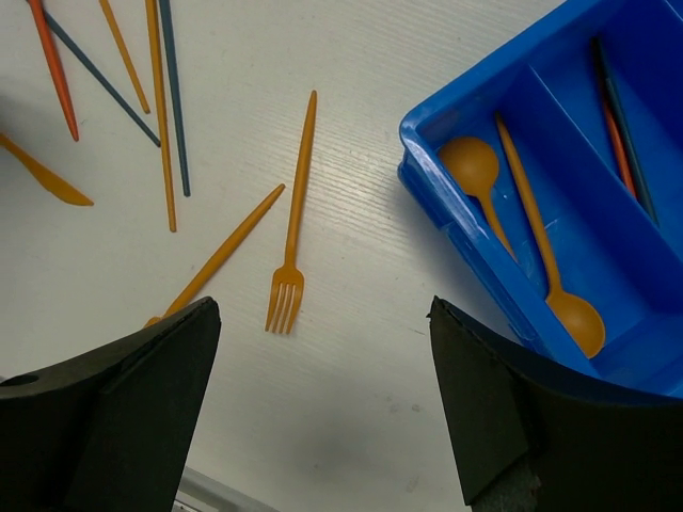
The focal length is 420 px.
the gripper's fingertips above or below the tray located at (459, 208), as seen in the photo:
Below.
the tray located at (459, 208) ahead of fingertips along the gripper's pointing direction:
0.075 metres.
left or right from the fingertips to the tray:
Right.
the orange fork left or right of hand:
Left.
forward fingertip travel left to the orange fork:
0.120 metres.
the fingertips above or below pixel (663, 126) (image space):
Below.
